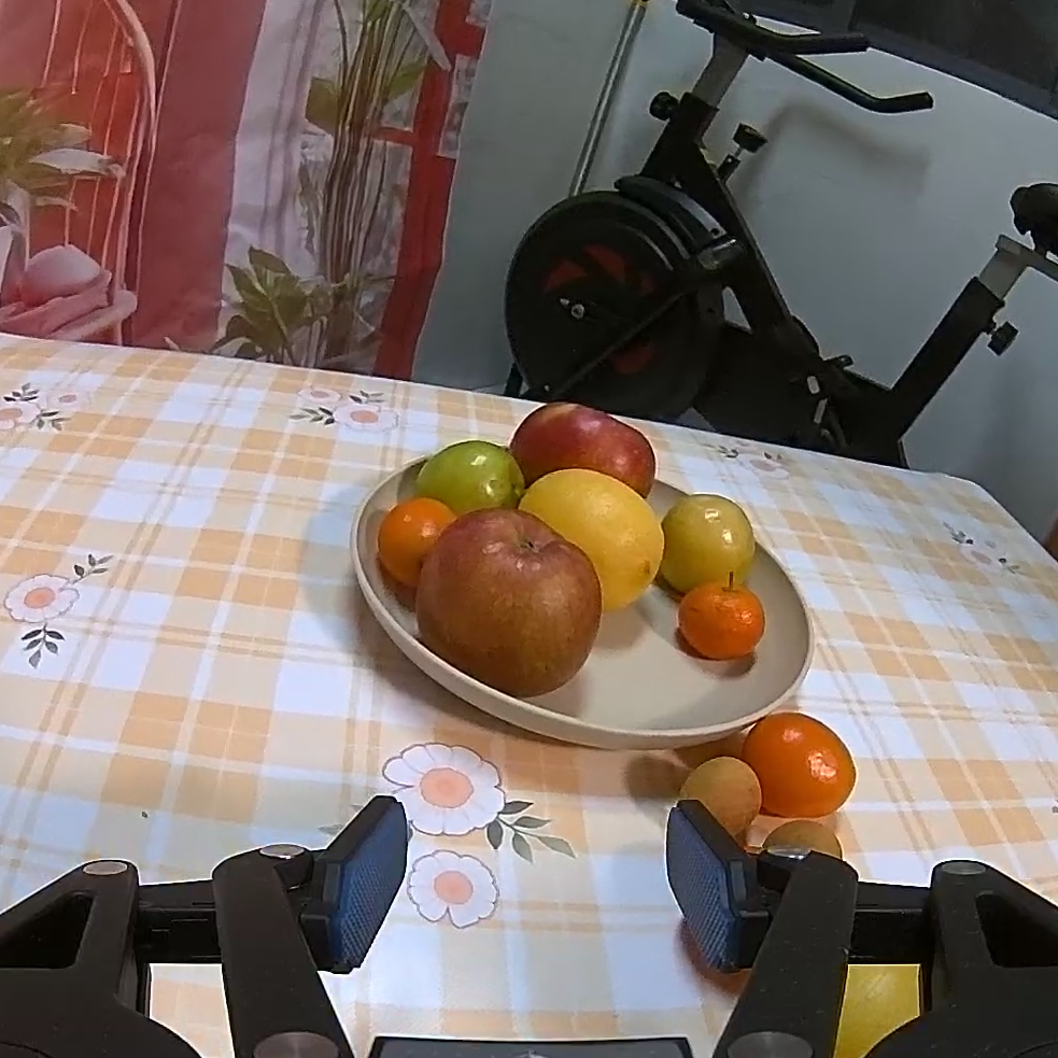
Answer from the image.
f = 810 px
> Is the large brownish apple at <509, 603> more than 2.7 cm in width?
yep
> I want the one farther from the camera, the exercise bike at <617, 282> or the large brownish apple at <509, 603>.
The exercise bike is the farther one.
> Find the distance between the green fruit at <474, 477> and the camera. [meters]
The green fruit at <474, 477> sits about 0.33 m away.
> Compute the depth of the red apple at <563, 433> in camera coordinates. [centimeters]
The depth is 35 cm.
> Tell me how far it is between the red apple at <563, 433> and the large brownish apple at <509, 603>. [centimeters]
Around 12 cm.
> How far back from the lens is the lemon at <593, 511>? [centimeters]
I'd say 31 cm.
